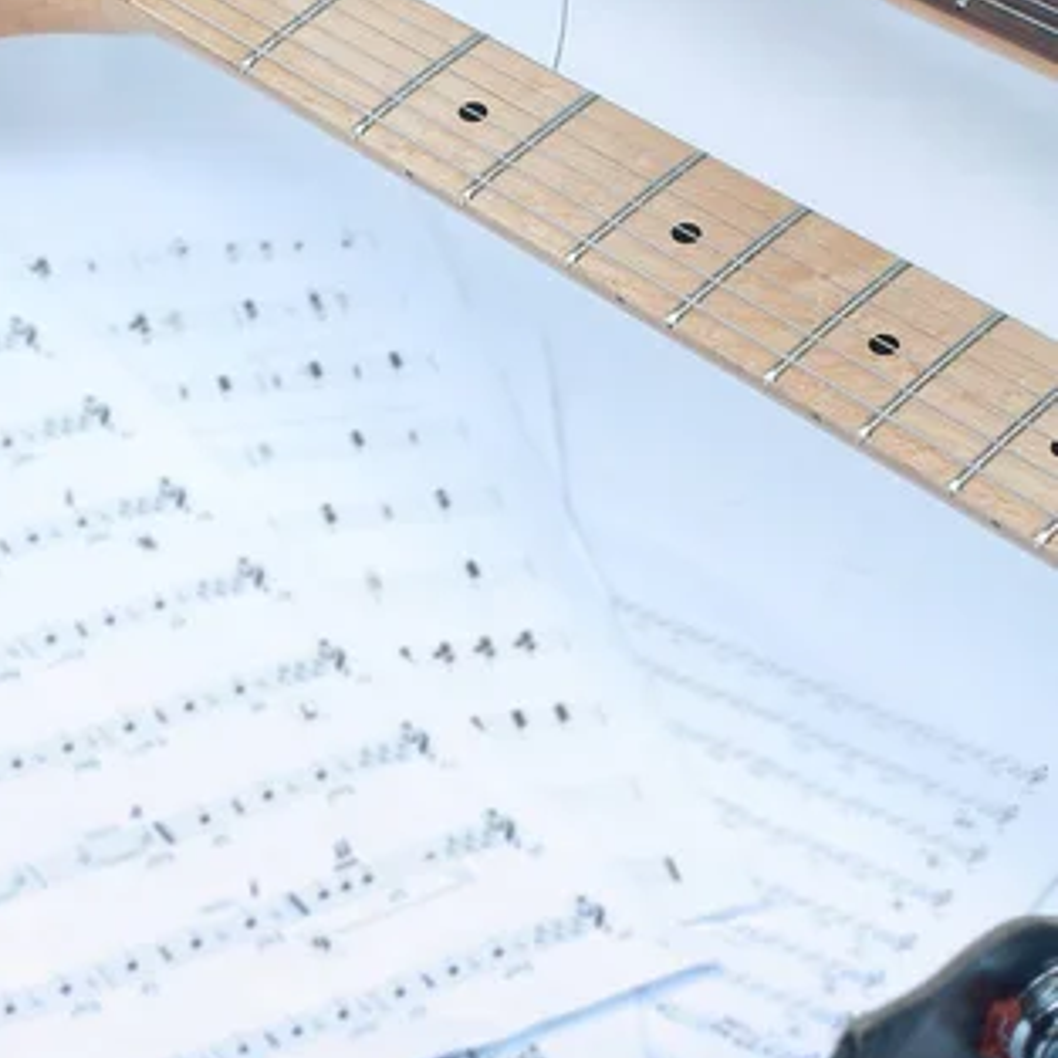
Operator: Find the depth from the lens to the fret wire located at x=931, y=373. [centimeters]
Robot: Close to 110.9 centimeters.
